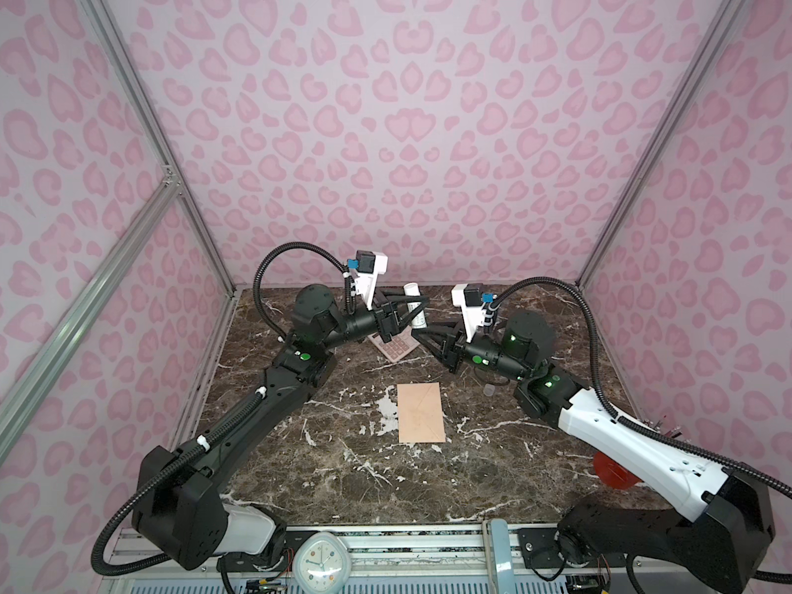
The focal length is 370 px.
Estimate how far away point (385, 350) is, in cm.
104.5
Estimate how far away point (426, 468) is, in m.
0.858
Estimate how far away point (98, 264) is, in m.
0.727
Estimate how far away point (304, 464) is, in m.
0.863
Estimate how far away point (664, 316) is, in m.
0.930
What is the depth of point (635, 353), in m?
1.032
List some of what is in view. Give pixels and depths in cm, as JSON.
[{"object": "peach envelope", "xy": [421, 414], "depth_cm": 93.5}, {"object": "white desk clock", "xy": [321, 561], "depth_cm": 70.8}, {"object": "aluminium diagonal frame bar", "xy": [8, 422], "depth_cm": 51.3}]
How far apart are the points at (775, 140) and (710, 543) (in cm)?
69.8
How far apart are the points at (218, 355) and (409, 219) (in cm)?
68.4
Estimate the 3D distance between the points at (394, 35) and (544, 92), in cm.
35.5
